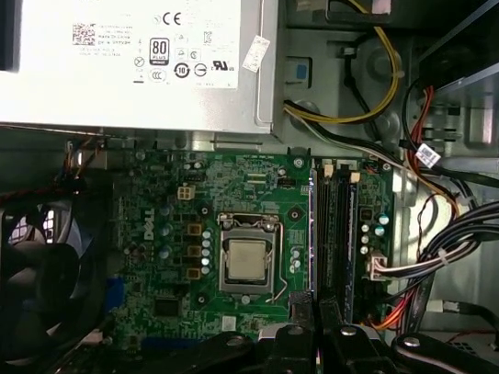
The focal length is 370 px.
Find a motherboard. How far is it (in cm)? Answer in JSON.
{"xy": [215, 242], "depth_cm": 30.1}
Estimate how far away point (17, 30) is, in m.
0.161
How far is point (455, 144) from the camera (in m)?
0.305
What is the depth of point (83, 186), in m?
0.234
